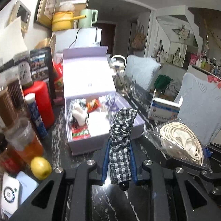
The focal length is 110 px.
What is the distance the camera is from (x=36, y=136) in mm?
221

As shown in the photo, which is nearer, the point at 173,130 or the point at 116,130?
the point at 116,130

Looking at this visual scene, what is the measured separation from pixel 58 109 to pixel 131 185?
1.315ft

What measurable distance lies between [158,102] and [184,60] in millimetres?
2643

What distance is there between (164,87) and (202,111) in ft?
5.66

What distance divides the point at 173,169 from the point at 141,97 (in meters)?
0.51

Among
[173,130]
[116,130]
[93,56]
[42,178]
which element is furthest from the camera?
[93,56]

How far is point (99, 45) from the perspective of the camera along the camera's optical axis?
0.72 m

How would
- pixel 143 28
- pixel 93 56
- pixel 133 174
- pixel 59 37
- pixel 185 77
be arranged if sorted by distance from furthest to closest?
1. pixel 143 28
2. pixel 59 37
3. pixel 185 77
4. pixel 93 56
5. pixel 133 174

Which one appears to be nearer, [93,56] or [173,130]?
[173,130]

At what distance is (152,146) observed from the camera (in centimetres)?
29.4

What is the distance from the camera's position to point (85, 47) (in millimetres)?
433

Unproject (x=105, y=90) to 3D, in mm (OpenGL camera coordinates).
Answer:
(-23, 85, -445)

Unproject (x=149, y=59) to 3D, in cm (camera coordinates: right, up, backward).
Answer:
(31.7, 43.0, -75.8)

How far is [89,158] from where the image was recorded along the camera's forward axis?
9.95 inches

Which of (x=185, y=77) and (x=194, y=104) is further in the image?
(x=185, y=77)

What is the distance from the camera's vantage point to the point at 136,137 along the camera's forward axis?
0.32m

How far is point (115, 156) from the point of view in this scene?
0.10 meters

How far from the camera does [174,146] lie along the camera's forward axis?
107mm

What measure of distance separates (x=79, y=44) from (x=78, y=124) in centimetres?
92.5

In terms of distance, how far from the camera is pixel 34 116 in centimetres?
24.2

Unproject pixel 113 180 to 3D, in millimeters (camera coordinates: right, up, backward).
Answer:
(2, -73, -92)

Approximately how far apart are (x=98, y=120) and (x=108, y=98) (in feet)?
0.29
